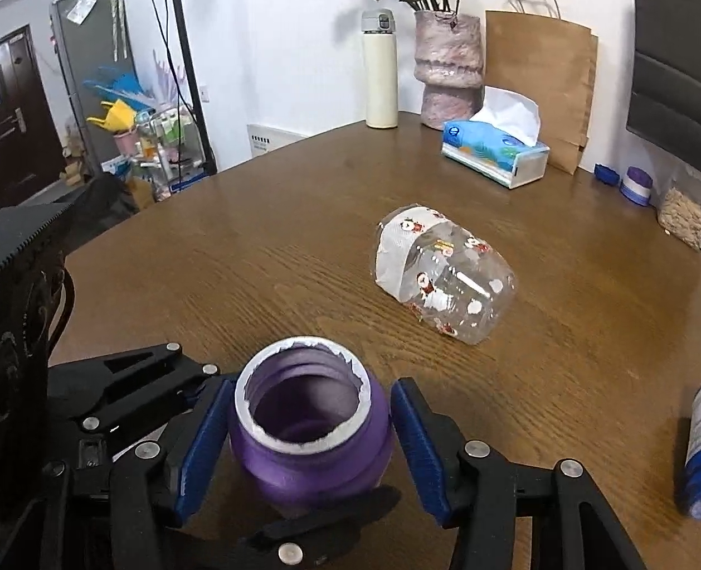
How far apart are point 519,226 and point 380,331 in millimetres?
219

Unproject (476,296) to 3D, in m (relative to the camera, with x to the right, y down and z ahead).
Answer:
(0.078, 0.007, 0.201)

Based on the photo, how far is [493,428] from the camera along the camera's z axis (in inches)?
7.22

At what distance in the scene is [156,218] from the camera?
38.4cm

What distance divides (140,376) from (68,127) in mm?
4212

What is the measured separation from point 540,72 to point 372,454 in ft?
2.026

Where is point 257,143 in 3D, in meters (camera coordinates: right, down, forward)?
(-0.360, -0.572, 1.254)

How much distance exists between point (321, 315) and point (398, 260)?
73 millimetres

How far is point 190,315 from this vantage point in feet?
0.848

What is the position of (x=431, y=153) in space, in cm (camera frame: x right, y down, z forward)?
(13.0, -20.6, 50.3)

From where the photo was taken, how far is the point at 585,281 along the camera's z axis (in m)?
0.281

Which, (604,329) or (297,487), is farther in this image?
(604,329)

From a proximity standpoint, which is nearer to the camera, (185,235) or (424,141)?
(185,235)

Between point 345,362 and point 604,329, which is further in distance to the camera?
point 604,329

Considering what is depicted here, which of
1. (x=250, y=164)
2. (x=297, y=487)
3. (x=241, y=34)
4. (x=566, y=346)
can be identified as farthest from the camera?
(x=241, y=34)

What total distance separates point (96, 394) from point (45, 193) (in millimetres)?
4190

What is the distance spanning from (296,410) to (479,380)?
13.3cm

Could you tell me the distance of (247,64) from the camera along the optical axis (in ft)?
3.430

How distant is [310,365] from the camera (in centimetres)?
11.9

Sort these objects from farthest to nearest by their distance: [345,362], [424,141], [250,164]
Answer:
[424,141] → [250,164] → [345,362]

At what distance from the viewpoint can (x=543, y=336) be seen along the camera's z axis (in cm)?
23.4

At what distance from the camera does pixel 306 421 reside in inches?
5.39

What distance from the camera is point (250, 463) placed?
0.093 meters
